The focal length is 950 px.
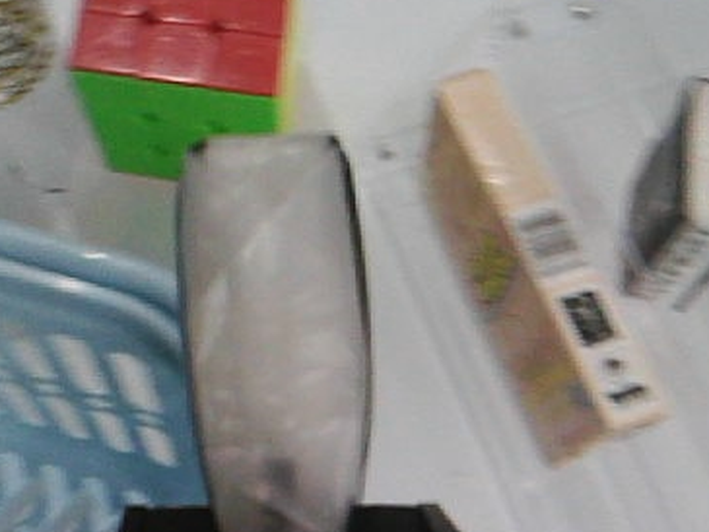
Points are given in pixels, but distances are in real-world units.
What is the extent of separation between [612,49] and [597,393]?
9.07 inches

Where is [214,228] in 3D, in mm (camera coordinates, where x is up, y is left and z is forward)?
(4, 14, 98)

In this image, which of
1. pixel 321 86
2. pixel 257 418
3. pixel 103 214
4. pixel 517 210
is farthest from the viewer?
pixel 321 86

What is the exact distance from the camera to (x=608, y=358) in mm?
364

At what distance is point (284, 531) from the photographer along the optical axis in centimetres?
9.5

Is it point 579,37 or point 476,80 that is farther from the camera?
point 579,37

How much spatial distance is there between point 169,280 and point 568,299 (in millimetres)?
174

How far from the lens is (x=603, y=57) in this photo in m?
0.519

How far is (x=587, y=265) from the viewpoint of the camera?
37.7cm

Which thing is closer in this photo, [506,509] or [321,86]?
[506,509]

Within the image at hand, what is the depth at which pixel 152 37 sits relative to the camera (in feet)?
1.289

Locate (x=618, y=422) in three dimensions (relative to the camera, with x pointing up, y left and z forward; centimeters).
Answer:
(-5.7, -9.5, 35.6)

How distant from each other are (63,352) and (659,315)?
29.3 cm

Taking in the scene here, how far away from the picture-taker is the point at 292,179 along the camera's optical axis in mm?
102

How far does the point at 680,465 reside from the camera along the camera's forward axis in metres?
0.443

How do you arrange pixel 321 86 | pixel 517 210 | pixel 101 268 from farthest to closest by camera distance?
pixel 321 86 > pixel 517 210 > pixel 101 268

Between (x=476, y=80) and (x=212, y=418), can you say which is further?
(x=476, y=80)

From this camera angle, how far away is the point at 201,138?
0.426m

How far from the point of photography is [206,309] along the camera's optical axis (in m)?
0.096

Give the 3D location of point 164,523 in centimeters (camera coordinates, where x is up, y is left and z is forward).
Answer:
(-2.9, 2.2, 10.6)

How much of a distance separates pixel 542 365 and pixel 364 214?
0.410ft

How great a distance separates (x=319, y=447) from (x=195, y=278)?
2.1 centimetres

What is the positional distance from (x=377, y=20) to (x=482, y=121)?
0.470ft
